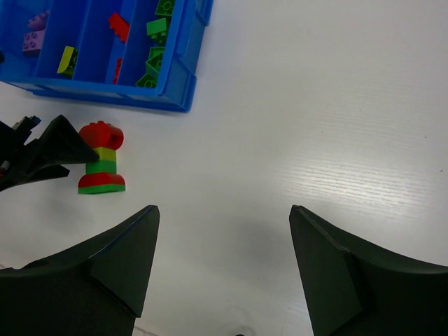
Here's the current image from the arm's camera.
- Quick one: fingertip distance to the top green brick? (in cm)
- approximately 37.6cm
